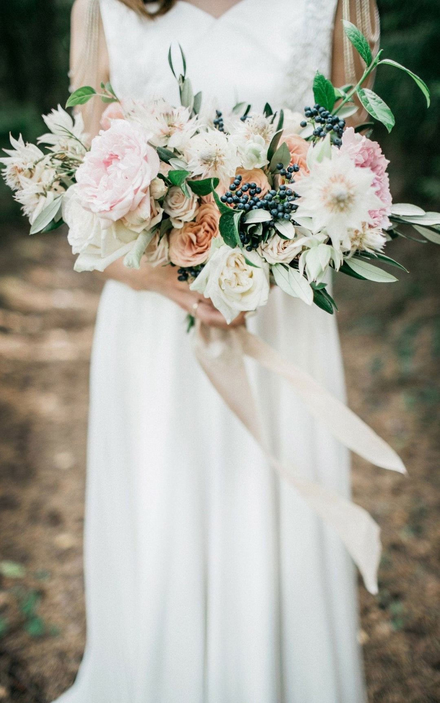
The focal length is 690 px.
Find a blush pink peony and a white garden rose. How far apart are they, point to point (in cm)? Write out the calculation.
Blush pink peony: at (116, 171), depth: about 74.6 cm
White garden rose: at (93, 236), depth: about 78.6 cm
Offset across the image: about 7.0 cm
Depth offset = 78.6 - 74.6 = 4.0 cm
Total distance = sqrt(offset across the image^2 + depth offset^2) = sqrt(7.0^2 + 4.0^2) = 8.1 cm
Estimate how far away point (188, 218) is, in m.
0.805
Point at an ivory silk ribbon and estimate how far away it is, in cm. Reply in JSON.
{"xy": [323, 409], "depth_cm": 96.8}
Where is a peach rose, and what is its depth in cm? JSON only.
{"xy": [194, 238], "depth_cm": 81.4}
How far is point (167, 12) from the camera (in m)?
1.014
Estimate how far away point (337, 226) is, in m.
0.708
